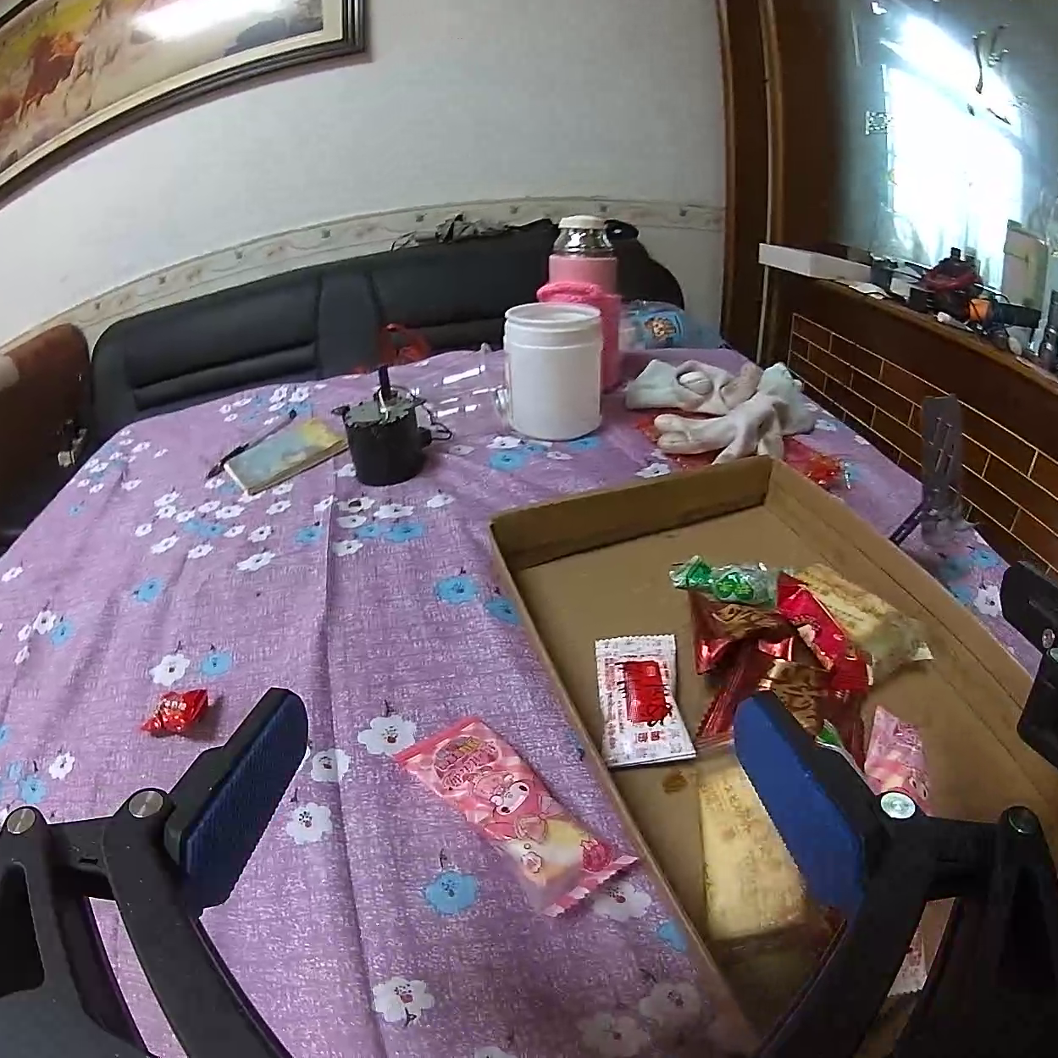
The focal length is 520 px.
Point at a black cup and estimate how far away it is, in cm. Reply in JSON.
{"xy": [385, 440], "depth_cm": 38.1}
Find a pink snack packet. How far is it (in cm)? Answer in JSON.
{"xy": [512, 809], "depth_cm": 17.1}
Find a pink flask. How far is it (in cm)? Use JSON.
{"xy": [586, 296], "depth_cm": 46.0}
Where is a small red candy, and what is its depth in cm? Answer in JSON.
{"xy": [175, 711], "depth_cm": 20.7}
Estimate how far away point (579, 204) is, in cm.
143.2
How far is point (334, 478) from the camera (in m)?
0.41
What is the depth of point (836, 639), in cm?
19.8
